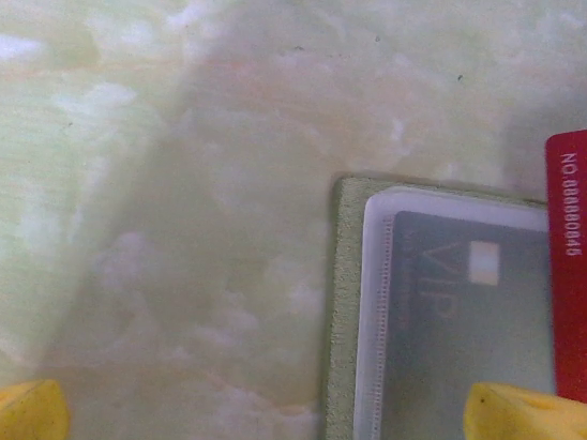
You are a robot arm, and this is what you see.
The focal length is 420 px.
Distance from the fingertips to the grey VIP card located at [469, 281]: 65 mm.
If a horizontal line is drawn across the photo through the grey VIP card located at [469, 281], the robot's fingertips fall below it.
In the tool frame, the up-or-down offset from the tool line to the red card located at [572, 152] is 39 mm up.
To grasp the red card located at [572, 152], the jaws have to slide right.
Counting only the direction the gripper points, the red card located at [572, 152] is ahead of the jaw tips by 45 mm.
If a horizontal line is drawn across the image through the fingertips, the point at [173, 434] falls below it.
